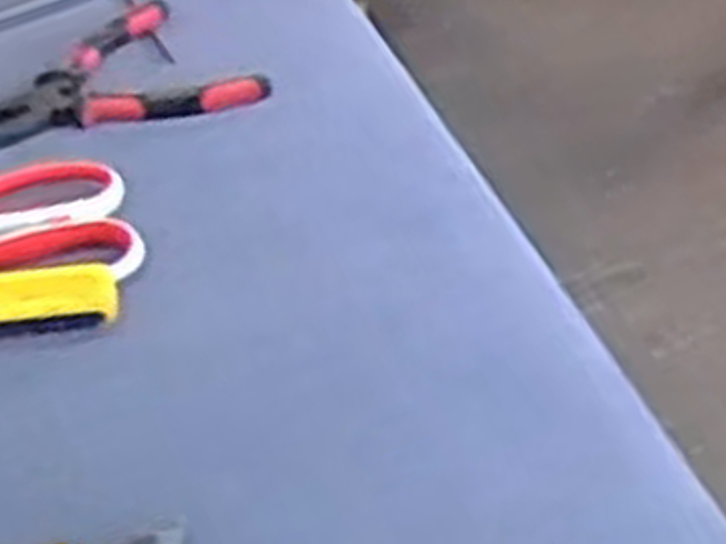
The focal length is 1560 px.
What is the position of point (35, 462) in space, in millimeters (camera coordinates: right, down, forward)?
(-135, 78, 647)

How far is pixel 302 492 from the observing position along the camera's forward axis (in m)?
0.625

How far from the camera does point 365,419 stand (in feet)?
2.182

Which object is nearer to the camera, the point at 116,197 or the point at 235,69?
the point at 116,197

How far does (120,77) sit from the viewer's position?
0.867 meters

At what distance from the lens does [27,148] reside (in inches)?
32.15

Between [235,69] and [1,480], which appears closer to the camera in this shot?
[1,480]

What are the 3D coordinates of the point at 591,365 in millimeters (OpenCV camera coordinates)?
(101, 41, 695)

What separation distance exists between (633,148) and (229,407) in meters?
1.652

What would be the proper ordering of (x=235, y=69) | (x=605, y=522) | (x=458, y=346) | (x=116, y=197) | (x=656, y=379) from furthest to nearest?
(x=656, y=379) > (x=235, y=69) > (x=116, y=197) > (x=458, y=346) > (x=605, y=522)

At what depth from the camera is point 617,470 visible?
2.114ft

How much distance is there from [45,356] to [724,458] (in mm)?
1200

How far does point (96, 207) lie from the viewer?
0.768 meters

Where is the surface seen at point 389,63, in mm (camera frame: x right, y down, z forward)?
(15, -120, 897)

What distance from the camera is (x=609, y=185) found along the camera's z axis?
7.037 ft

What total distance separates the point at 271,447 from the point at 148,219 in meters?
0.177

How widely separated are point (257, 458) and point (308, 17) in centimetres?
36.3

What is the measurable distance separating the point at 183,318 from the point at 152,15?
0.945 ft

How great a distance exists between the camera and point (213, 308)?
28.08 inches

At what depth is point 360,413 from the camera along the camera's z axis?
0.667 metres

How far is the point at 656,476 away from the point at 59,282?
271 mm

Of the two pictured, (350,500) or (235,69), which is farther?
(235,69)

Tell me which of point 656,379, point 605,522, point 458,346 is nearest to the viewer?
point 605,522
